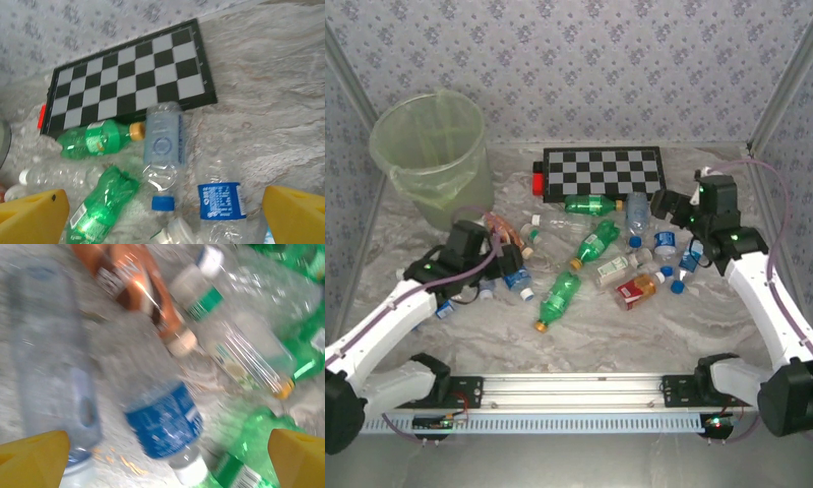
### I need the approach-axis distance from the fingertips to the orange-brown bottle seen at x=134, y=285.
approximately 12.0 cm

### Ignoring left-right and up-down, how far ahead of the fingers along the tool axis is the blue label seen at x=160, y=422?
approximately 5.4 cm

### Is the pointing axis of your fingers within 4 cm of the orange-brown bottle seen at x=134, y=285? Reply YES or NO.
NO

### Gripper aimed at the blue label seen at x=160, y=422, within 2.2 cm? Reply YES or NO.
NO

